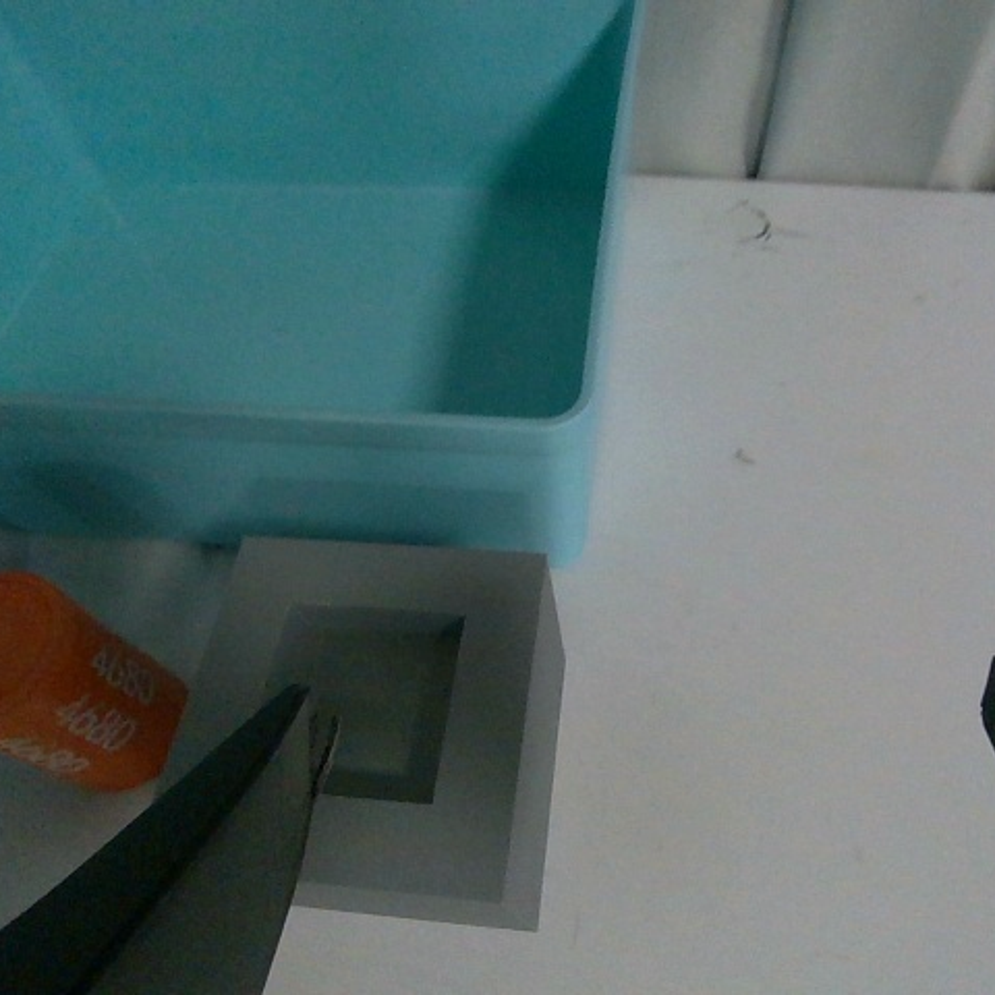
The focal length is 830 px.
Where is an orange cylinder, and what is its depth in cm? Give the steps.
Position in the image: (7, 668)
Opposite edges: (12, 755), (73, 601)
Size in the image = √((73 − 12)² + (755 − 601)²) = 166 px
Real size ≈ 4.7 cm
Distance = focal length × real size ÷ size in the image = 830 × 4.7 ÷ 166 = 23.5 cm
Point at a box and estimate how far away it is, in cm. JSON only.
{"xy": [243, 268], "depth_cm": 42.1}
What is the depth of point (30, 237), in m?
0.414
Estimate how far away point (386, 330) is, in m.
0.390
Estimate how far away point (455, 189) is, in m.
0.436
